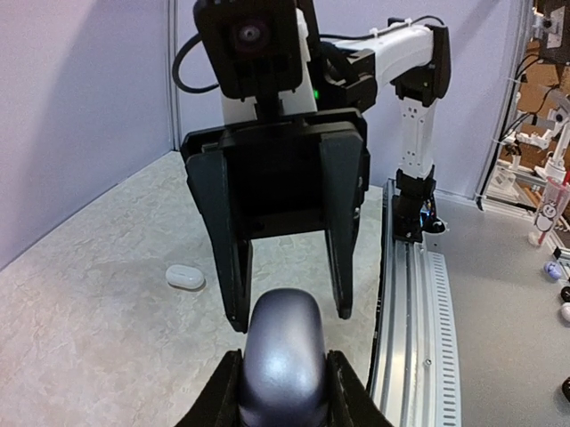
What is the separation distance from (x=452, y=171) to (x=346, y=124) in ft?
2.638

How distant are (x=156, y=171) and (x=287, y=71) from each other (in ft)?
2.669

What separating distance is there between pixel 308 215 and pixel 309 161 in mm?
36

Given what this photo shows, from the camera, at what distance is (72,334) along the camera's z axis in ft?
1.177

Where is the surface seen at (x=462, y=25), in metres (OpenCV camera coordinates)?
(0.469, -0.481, 0.592)

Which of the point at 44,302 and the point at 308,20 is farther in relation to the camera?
the point at 44,302

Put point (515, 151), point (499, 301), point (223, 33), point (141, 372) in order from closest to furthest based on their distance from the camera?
point (223, 33) → point (141, 372) → point (499, 301) → point (515, 151)

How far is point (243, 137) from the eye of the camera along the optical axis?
0.147 meters

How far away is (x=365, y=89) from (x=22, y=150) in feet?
2.165

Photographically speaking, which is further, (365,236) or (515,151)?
(515,151)

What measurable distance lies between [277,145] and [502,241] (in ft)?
2.464

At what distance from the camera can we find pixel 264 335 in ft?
0.284

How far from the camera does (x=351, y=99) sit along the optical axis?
0.232 meters

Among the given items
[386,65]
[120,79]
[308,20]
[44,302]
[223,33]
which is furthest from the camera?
[120,79]

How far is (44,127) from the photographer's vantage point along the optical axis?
0.510 meters

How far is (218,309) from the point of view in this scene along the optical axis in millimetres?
444

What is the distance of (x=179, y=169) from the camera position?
33.66 inches

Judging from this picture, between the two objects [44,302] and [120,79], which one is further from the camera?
[120,79]

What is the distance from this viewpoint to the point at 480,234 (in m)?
0.653

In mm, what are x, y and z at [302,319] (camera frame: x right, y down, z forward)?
(6, 35, 92)

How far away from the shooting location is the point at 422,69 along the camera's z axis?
1.282 feet

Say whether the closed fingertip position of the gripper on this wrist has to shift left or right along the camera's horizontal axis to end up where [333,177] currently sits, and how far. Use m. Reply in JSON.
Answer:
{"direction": "right", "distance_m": 0.021}

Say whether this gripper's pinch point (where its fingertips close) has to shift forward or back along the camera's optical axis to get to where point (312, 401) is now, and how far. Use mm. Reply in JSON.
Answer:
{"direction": "back", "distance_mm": 22}

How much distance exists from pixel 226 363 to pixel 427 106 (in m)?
0.488

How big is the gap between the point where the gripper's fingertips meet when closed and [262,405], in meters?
0.024

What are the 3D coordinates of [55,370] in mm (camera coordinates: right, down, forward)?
(-319, 226, 302)

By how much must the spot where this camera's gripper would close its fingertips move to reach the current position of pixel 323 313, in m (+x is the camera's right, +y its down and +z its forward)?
(0.063, 0.108, 0.355)
